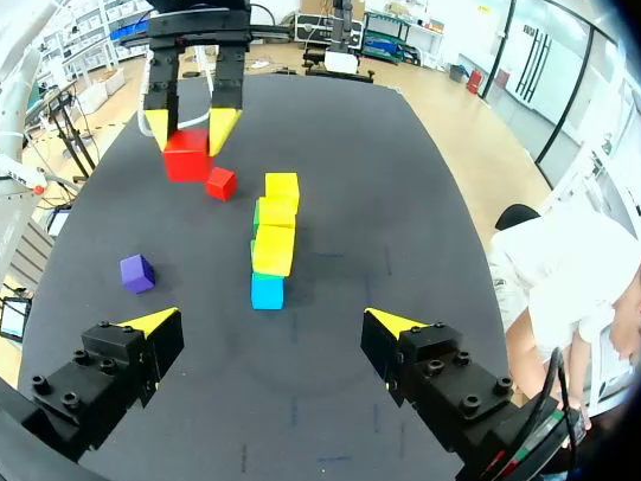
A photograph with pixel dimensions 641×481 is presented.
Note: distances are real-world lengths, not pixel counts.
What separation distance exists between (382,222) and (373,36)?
411.2 cm

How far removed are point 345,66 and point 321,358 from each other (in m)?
2.568

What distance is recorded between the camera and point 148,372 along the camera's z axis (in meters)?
0.061

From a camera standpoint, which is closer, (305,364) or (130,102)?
(305,364)

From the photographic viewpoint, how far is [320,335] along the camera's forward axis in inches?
9.71

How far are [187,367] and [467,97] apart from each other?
4389mm

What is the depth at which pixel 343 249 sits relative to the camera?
305mm

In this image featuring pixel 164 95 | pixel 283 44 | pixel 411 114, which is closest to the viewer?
pixel 164 95

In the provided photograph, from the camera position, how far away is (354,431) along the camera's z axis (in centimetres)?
19.6

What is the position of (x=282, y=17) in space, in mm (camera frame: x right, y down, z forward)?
(-424, -3470, 2719)

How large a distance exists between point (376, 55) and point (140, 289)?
4.227 metres

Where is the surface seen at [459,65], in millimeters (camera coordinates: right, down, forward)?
(2890, -3259, 3442)

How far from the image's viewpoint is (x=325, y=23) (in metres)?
2.448

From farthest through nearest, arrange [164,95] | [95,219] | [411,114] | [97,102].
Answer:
[97,102]
[411,114]
[95,219]
[164,95]

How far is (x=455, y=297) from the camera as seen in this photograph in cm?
29.3

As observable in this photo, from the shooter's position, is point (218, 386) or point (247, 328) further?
point (247, 328)

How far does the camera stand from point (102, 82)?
156.9 centimetres

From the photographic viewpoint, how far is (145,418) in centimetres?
15.8

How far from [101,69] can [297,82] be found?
4.607 meters

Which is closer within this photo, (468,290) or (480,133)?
(468,290)

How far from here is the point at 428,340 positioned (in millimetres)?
69

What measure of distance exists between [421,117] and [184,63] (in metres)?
2.977

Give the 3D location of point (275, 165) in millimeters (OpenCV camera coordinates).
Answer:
(-67, -114, 365)
